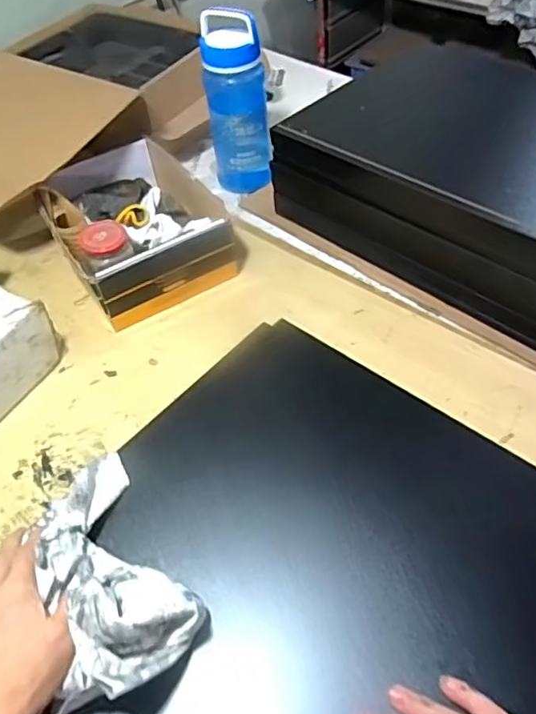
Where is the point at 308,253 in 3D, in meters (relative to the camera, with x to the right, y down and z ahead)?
(0.065, -0.168, 0.942)

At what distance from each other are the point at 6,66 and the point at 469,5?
4.155 feet

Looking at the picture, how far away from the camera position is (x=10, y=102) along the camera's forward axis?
1.084m

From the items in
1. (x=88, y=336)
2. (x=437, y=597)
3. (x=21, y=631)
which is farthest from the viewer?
(x=88, y=336)

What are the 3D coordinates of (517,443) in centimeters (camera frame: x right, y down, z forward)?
(28.6, 9.9, 67.4)

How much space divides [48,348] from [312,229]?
46.2cm

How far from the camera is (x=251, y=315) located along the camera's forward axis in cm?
84.9

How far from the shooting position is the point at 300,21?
1.936 metres

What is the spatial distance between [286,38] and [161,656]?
2.044 metres

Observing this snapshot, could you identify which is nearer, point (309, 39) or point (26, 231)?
point (26, 231)

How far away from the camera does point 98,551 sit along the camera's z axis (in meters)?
0.481

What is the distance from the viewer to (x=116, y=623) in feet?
1.282

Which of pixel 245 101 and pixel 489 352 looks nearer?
pixel 489 352

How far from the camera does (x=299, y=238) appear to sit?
970 mm

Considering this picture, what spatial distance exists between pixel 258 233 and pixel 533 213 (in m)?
0.486

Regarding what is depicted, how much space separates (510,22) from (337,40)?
0.665m

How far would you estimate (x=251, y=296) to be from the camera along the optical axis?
87.1 cm

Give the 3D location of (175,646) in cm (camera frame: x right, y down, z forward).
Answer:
(-6.4, 20.2, 41.8)

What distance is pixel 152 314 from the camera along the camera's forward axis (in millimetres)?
842

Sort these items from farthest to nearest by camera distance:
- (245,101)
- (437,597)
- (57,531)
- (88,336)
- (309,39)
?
(309,39)
(245,101)
(88,336)
(437,597)
(57,531)

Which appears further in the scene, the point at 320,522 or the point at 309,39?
the point at 309,39

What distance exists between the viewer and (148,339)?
83.2cm

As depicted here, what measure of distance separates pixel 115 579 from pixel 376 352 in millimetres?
460
